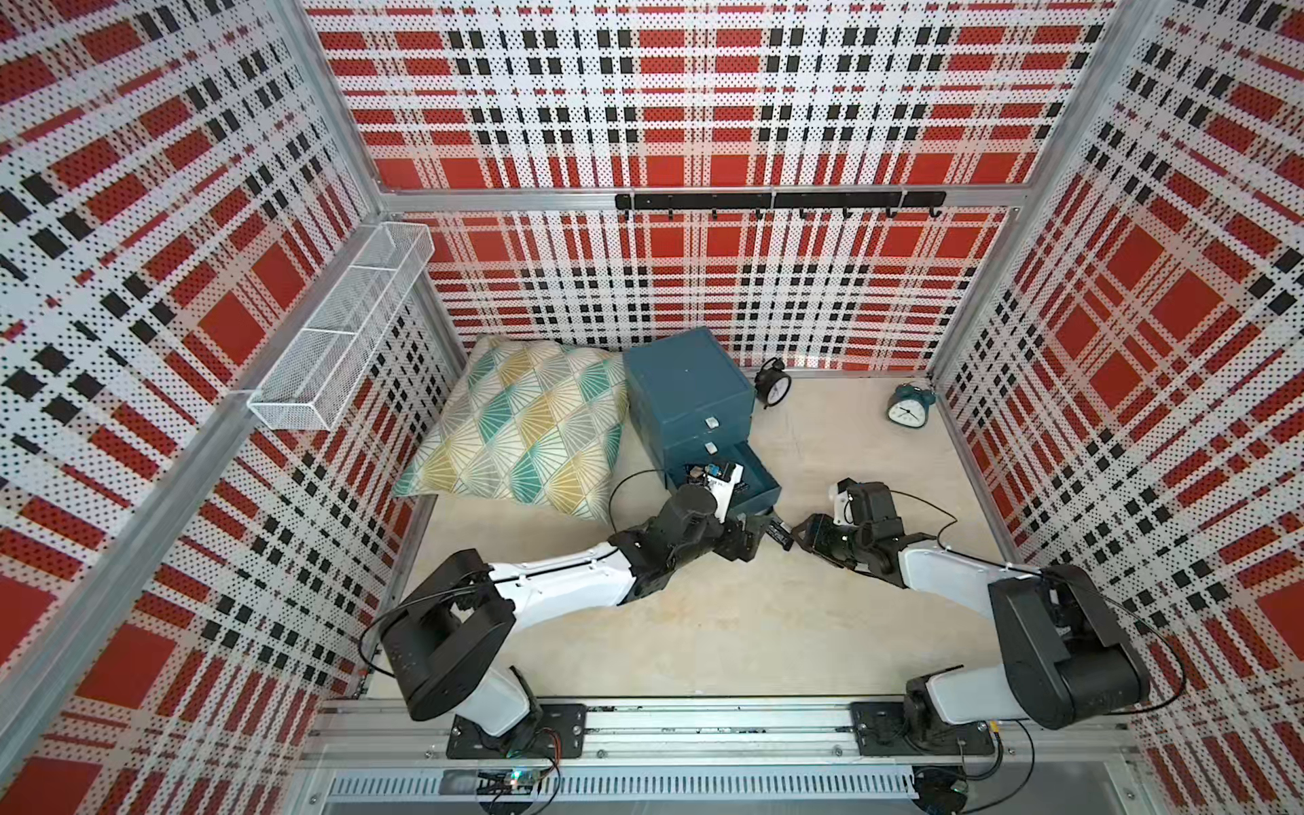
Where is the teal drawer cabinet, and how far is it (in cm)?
(691, 405), 87.4 cm
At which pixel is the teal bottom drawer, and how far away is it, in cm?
(756, 485), 102.2 cm
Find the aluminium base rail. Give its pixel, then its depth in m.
(1084, 764), 0.777 m
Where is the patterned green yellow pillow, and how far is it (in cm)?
(532, 420), 94.4 cm
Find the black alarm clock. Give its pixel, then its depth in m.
(772, 384), 1.121 m
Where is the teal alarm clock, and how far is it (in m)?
(909, 405), 1.104 m
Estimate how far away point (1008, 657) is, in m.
0.473
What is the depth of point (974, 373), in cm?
113.9
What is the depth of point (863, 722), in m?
0.754
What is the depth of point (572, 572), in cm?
54.5
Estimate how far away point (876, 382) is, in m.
1.255
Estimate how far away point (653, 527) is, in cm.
66.0
